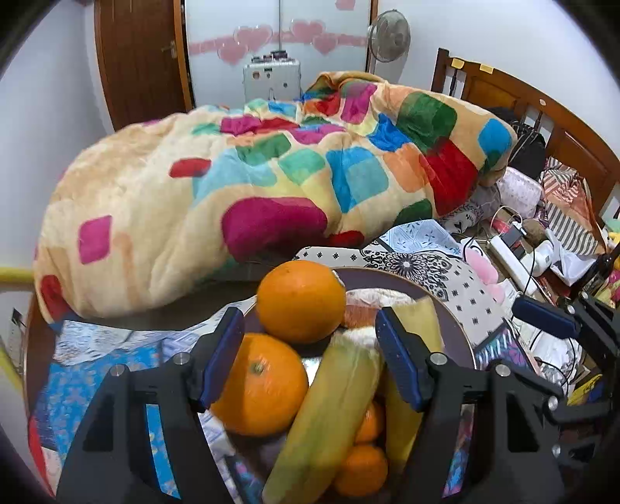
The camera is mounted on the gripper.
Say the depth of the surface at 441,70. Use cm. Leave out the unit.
100.3

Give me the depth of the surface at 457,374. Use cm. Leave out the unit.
6.2

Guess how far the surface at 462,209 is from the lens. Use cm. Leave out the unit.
49.5

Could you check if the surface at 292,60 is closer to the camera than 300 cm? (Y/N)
Y

